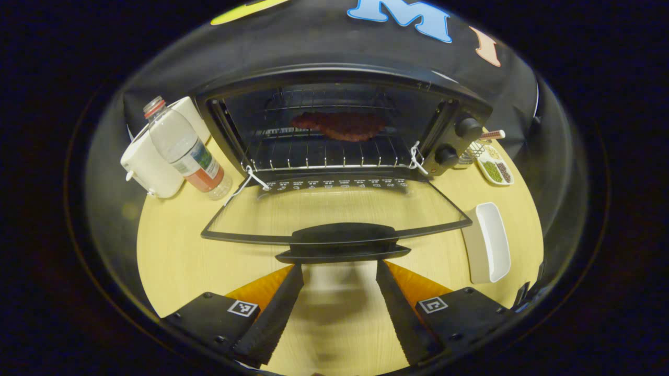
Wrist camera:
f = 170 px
> What's the distance from my viewpoint to the surface at (306, 248)? Reply in plain English.
Depth: 0.124 metres.
> Give me the depth of the surface at (192, 171). Reply in plain English.
Roughly 0.165 metres.
> Tell me the distance between the surface at (205, 116) and the surface at (434, 257). Reply in plain English.
The distance is about 0.334 metres.
> From this vantage point, how far off is the surface at (413, 292)? Reply in plain English.
The camera is 0.081 metres from the surface at (413, 292).
> Between the surface at (300, 307) and the surface at (372, 136), what's closest to the camera? Reply in plain English.
the surface at (300, 307)
> Looking at this photo, what's the depth of the surface at (434, 257)? Reply in plain English.
About 0.186 metres.
> Measure the straight-line distance from the surface at (413, 292) to the surface at (192, 171). Reply in plain English.
Somewhere around 0.281 metres.
> Quick one: depth of the surface at (205, 116)? Reply in plain English.
Roughly 0.111 metres from the viewpoint.
